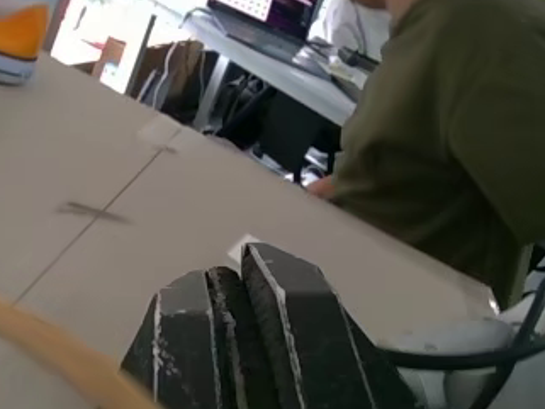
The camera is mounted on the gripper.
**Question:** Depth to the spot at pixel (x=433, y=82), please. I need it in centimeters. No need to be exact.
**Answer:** 84 centimeters.

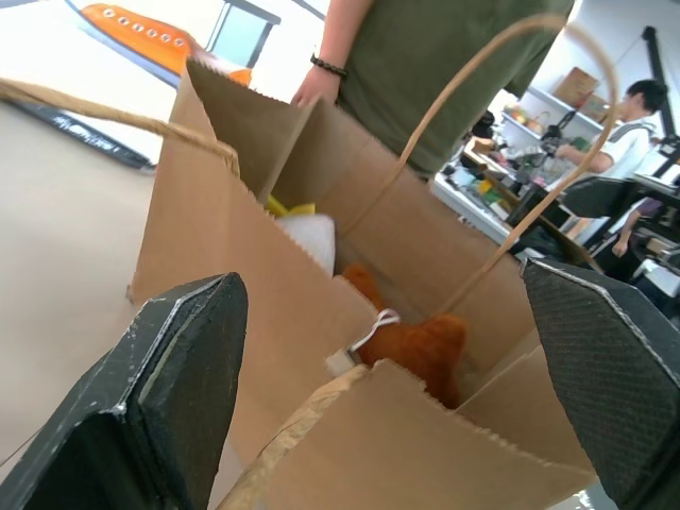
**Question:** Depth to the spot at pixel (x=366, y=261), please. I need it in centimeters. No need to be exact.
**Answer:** 38 centimeters.

